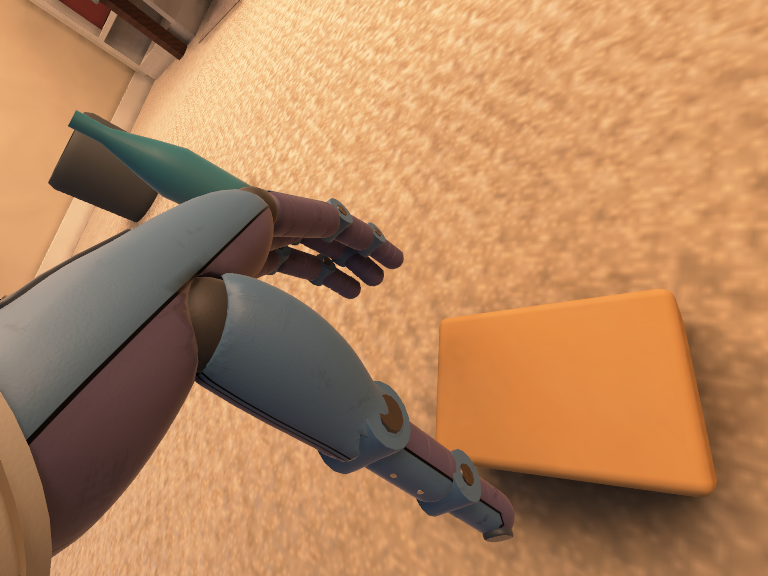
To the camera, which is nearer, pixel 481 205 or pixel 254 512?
pixel 481 205

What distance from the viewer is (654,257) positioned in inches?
9.14

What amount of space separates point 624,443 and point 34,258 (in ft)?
8.88

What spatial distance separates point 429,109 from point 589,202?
0.23 m

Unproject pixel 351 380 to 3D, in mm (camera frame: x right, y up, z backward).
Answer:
(-8, -24, -96)

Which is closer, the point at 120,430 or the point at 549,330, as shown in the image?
the point at 120,430

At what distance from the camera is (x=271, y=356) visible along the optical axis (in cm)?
8.4

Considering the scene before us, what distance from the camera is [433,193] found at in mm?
378

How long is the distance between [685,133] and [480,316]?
18.1 cm

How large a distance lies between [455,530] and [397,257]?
0.626 ft

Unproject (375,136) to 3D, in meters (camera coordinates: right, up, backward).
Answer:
(-0.011, 0.196, -0.483)

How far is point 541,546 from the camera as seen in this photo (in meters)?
0.22

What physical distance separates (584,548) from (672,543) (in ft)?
0.14

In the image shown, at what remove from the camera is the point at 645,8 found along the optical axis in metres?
0.29

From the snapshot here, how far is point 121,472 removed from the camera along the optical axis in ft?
0.21

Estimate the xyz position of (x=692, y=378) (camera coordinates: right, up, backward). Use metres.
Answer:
(0.137, -0.040, -0.166)

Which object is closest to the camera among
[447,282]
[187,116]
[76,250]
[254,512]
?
[447,282]

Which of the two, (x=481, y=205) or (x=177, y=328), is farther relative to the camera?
(x=481, y=205)

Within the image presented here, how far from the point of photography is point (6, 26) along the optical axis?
1876 mm

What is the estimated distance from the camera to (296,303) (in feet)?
0.31

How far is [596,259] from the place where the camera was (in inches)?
10.00

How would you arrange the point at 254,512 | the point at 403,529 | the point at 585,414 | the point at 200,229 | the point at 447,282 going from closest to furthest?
1. the point at 200,229
2. the point at 585,414
3. the point at 403,529
4. the point at 447,282
5. the point at 254,512

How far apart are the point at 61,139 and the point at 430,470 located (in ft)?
9.09
